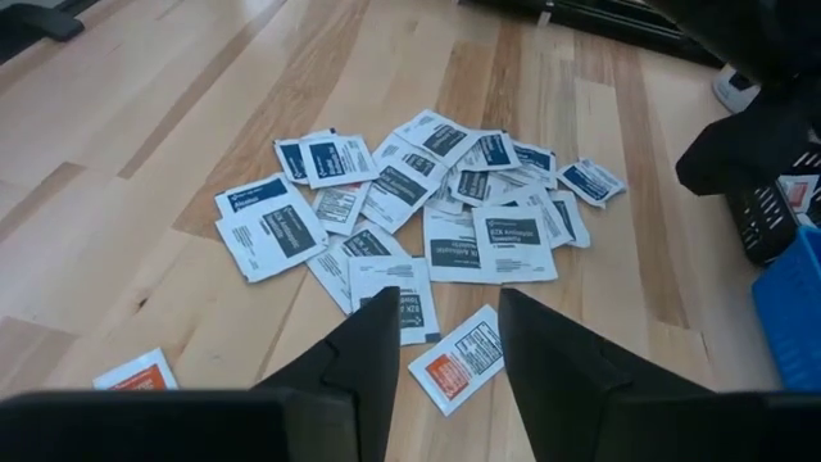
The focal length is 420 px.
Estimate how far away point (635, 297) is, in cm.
28.3
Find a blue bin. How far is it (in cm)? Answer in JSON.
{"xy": [788, 284], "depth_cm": 26.7}
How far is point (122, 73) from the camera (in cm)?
32.8
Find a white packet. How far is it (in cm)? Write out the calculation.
Pixel: (454, 367)
Endpoints: (447, 334), (484, 382)
Size in pixels = sqrt((484 - 447)^2 + (382 - 334)^2) = 61 px
Actual size ≈ 3.3 cm
Depth = focal length * actual size / size in pixels = 420 * 3.3 / 61 = 22.7 cm
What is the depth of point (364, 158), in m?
0.314
